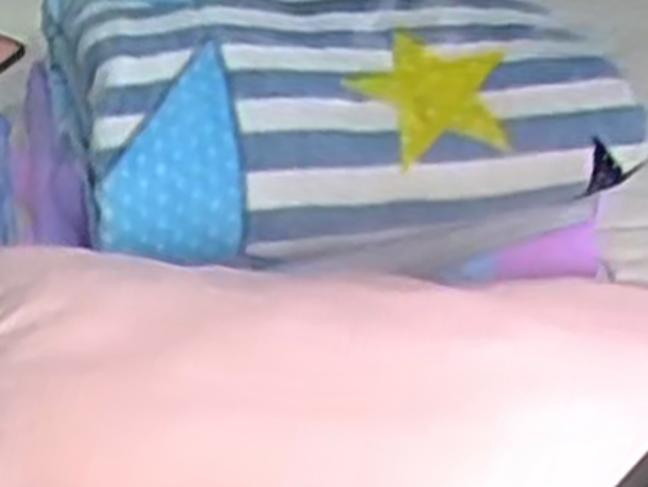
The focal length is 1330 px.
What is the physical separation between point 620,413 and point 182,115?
0.382m

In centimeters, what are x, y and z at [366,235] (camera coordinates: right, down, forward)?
(3.3, -0.5, 107.0)

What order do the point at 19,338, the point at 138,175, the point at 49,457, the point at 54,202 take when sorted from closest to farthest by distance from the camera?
the point at 49,457
the point at 19,338
the point at 138,175
the point at 54,202

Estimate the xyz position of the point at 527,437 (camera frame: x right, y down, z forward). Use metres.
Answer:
(0.133, 0.127, 0.876)

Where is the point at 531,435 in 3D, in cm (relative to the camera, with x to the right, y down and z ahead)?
(13.5, 12.6, 87.6)

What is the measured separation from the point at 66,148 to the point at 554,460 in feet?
1.657

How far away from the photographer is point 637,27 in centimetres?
146.0

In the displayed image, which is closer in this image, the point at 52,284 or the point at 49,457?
the point at 49,457

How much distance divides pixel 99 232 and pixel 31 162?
189 millimetres

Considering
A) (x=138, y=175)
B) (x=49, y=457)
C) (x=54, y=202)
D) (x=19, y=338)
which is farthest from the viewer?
(x=54, y=202)

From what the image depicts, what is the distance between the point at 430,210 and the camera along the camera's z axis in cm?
107.6

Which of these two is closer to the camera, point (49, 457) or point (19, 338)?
point (49, 457)

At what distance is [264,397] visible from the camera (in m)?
0.829

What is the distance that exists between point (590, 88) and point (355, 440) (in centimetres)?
39.4

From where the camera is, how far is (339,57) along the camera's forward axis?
106.3cm

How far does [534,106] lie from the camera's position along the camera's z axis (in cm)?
107.4

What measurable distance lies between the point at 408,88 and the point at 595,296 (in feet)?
0.754

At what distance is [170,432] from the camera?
2.671 feet

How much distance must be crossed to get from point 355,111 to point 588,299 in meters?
0.234

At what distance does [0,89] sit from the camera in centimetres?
131.9

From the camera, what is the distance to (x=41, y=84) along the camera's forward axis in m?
1.175

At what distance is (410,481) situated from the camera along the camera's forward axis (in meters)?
0.850
